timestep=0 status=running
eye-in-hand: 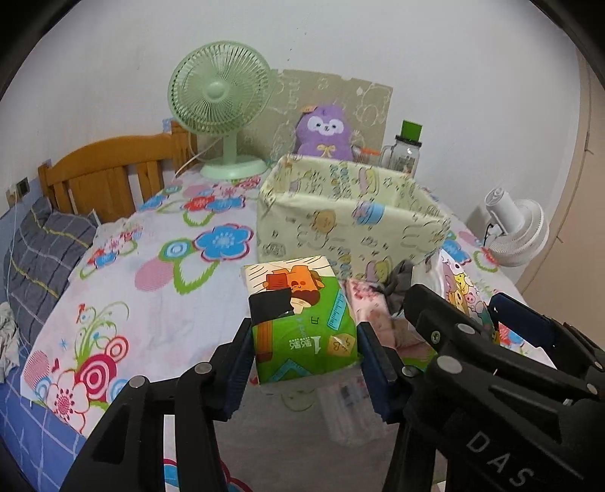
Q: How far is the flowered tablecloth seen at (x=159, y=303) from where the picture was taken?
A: About 20.8 cm
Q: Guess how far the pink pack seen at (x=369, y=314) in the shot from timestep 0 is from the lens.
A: About 20.5 cm
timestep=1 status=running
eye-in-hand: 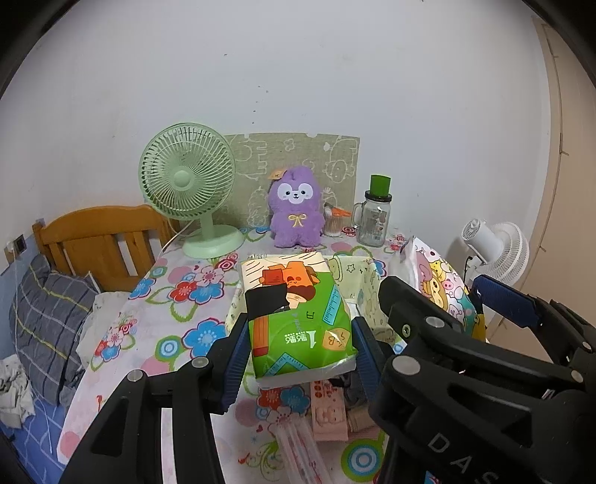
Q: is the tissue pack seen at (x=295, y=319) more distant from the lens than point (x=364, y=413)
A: Nope
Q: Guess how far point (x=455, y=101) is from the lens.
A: About 48.9 cm
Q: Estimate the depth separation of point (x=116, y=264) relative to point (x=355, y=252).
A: About 12.2 cm
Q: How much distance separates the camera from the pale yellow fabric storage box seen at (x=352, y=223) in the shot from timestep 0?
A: About 20.7 cm
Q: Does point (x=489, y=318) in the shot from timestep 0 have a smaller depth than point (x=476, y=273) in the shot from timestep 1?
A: Yep
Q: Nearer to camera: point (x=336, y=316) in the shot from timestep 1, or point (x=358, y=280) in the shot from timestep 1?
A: Point (x=336, y=316) in the shot from timestep 1
